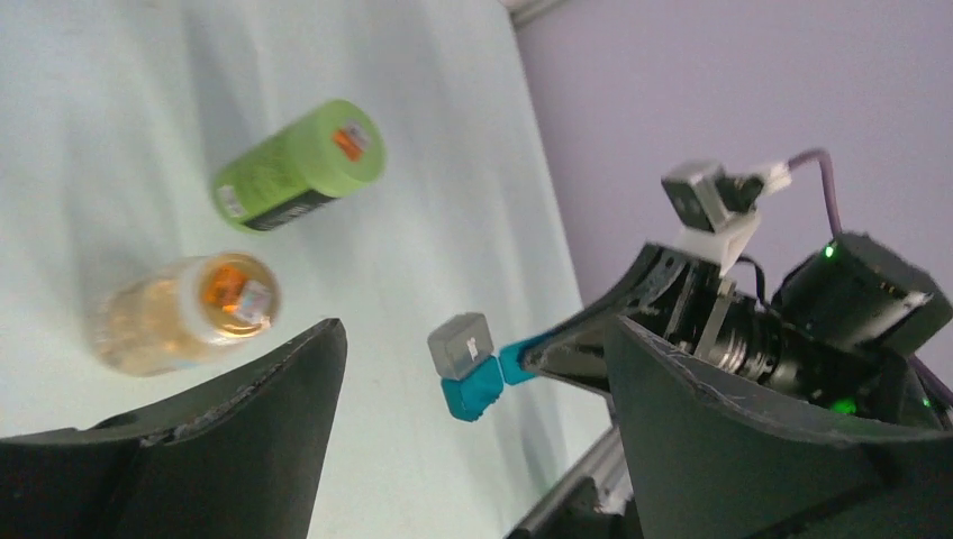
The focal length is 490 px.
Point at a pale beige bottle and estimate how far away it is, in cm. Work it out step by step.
Location: (173, 320)
Edges: (172, 264), (199, 363)
Size in pixels = sqrt((199 - 172)^2 + (363 - 264)^2) = 103 px
Real size ≈ 4.5 cm
Distance = focal length * real size / size in pixels = 490 * 4.5 / 103 = 21.4 cm
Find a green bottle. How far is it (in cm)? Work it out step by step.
Location: (319, 160)
Edges: (279, 132), (316, 207)
Size in pixels = sqrt((316 - 279)^2 + (207 - 132)^2) = 84 px
Real size ≈ 4.6 cm
Distance = focal length * real size / size in pixels = 490 * 4.6 / 84 = 26.8 cm
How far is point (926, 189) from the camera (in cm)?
59.2
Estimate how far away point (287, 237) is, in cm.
34.2
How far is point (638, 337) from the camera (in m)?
0.12
